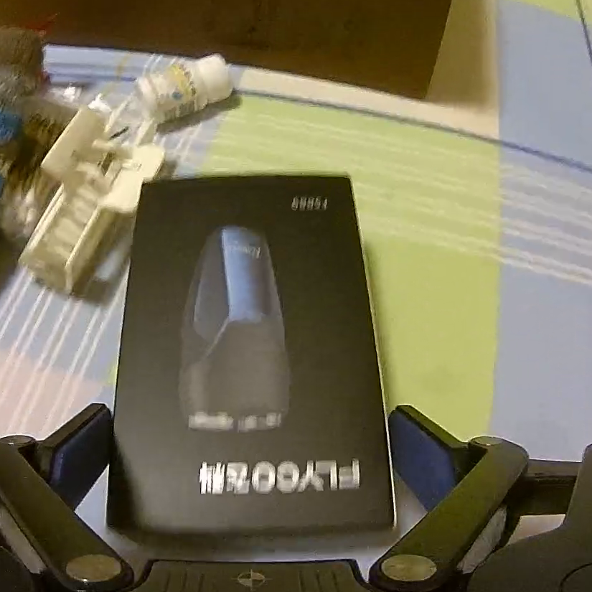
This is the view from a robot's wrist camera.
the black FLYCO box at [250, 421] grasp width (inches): 2.7
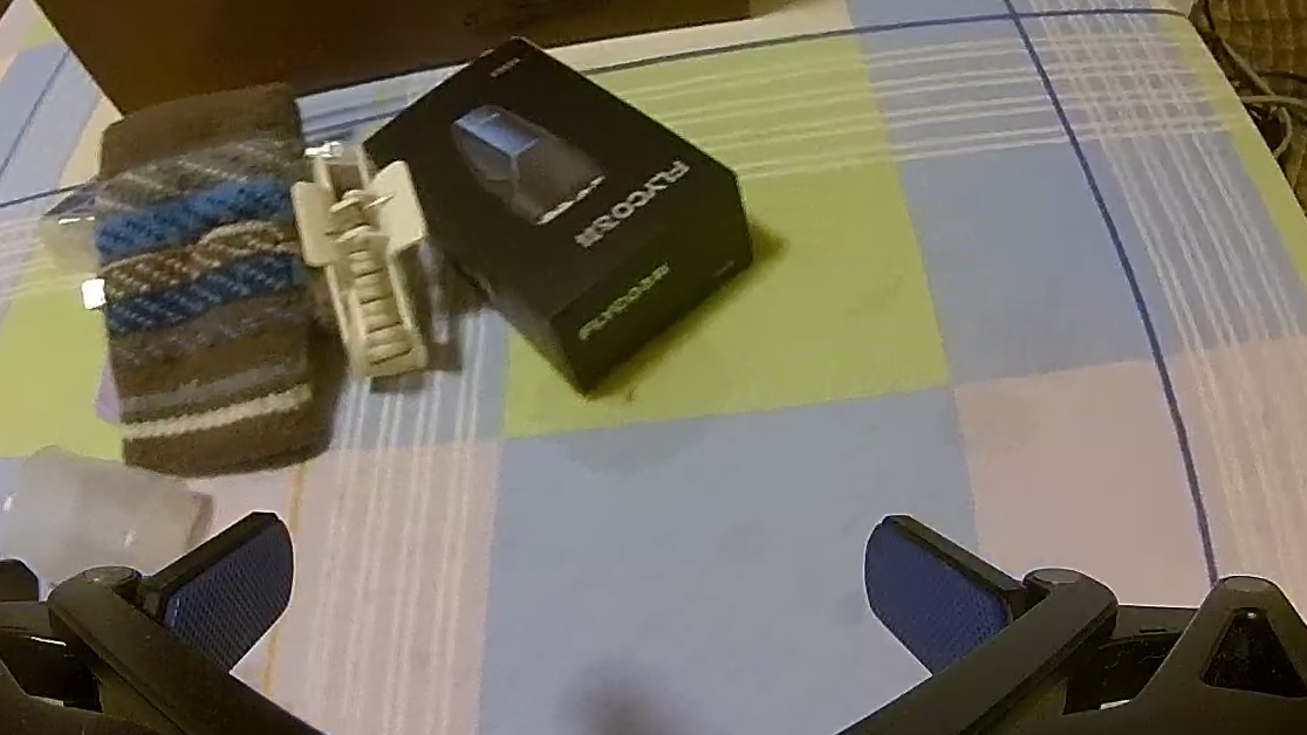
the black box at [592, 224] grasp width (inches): 3.3
